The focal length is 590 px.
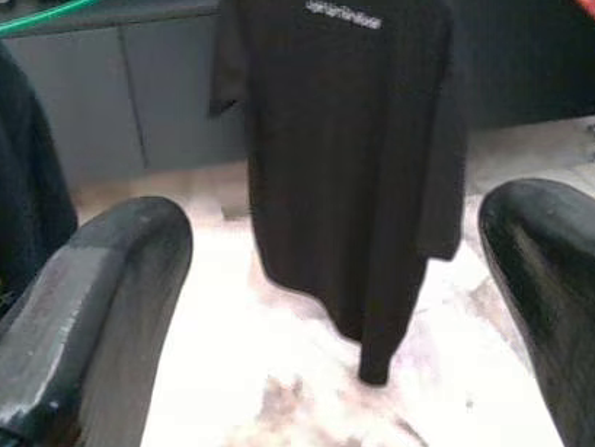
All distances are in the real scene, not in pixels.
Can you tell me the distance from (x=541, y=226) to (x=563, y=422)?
0.03 meters

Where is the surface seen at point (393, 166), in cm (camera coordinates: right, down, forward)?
(11.2, -6.5, 69.7)

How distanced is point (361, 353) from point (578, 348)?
911 millimetres

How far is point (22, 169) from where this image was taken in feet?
1.08

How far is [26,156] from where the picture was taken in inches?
13.25

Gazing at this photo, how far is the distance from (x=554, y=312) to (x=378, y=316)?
820mm

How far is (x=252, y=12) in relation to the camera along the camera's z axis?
2.630ft

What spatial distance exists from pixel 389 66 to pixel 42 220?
421 millimetres

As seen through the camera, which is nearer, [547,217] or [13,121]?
[547,217]

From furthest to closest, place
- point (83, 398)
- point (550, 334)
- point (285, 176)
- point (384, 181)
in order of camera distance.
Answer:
point (285, 176)
point (384, 181)
point (550, 334)
point (83, 398)

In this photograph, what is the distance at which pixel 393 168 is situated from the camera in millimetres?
698

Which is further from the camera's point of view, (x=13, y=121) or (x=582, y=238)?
(x=13, y=121)

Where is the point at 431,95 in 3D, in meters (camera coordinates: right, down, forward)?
(0.143, -0.136, 0.642)

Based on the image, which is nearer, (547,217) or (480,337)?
(547,217)

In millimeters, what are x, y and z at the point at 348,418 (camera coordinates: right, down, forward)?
(85, 323, 959)

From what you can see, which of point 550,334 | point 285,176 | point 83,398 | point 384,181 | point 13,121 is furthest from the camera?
point 285,176

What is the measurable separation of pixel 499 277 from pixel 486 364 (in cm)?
101.3

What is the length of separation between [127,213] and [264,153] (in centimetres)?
85.5

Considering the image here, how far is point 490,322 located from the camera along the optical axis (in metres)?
1.11

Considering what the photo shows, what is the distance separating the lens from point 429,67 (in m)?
0.63

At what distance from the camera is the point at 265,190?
0.98 m

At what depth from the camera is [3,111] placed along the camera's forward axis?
1.026 ft

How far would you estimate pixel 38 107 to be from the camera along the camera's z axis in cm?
34.4
